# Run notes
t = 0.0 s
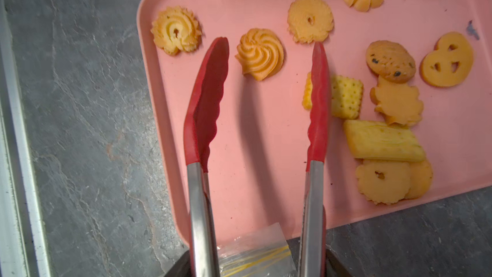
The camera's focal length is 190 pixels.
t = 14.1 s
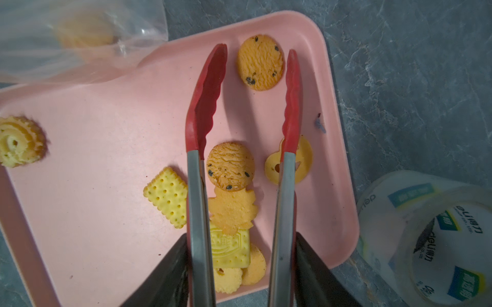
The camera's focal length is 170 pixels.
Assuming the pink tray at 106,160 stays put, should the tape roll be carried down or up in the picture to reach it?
up
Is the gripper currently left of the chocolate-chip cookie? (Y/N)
Y
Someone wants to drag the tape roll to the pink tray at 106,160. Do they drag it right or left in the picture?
left
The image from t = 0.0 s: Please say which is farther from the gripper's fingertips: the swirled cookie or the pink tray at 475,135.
the pink tray
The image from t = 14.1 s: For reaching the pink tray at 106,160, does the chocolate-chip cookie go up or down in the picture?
down
